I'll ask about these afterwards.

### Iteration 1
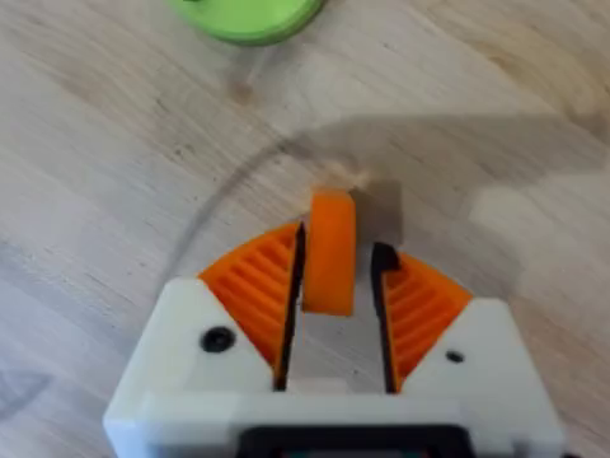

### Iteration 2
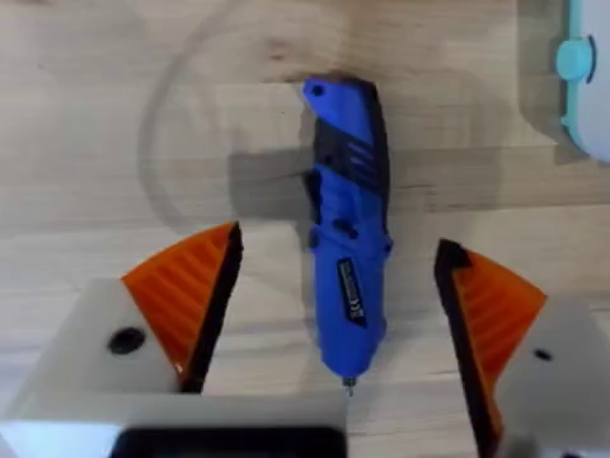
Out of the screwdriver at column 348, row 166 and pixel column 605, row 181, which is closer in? The screwdriver at column 348, row 166.
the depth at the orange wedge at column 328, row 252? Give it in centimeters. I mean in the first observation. Roughly 19 centimetres.
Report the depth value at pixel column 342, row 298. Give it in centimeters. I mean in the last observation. Roughly 30 centimetres.
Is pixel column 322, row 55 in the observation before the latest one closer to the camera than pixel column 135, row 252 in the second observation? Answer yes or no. Yes.
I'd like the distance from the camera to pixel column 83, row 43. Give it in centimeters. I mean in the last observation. Roughly 28 centimetres.
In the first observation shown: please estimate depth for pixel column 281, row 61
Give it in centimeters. Roughly 24 centimetres.
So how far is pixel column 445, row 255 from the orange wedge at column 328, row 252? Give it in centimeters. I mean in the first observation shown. Roughly 9 centimetres.
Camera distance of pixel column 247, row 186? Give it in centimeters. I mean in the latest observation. Roughly 31 centimetres.
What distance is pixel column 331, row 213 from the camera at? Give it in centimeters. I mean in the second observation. Roughly 29 centimetres.
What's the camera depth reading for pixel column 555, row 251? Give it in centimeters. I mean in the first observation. Roughly 25 centimetres.
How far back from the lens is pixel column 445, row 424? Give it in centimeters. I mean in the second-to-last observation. Roughly 10 centimetres.
